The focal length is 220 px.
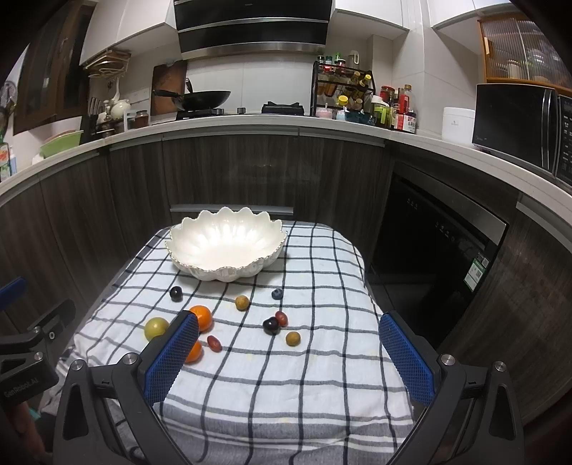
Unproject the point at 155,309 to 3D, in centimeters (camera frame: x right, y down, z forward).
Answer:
(-25.8, 12.1, 35.6)

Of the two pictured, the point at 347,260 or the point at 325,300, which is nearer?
the point at 325,300

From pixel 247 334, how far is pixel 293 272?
19.2 cm

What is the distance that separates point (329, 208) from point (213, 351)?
773 mm

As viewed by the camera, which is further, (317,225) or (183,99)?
(183,99)

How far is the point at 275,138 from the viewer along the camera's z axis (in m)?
0.781

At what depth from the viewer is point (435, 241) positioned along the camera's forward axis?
0.530m

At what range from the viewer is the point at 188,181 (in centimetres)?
86.8

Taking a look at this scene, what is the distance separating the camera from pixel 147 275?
434 millimetres

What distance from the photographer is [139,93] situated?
1012mm

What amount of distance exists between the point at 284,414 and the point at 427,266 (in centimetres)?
57.4

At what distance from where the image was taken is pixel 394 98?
86.3cm

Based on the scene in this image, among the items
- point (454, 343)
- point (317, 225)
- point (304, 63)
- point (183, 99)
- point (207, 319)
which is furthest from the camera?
point (304, 63)

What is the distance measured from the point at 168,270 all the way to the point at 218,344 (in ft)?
0.833

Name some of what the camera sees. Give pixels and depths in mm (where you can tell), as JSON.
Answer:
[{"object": "white scalloped bowl", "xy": [186, 265]}, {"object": "green apple", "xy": [156, 327], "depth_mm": 278}, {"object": "blueberry", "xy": [277, 293], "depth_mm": 412}, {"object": "checked cloth", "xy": [286, 379], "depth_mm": 269}]

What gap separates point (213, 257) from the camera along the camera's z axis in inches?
20.36

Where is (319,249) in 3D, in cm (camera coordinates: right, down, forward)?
(7.8, 0.8, 57.0)

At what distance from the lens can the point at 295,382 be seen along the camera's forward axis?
26.6 cm
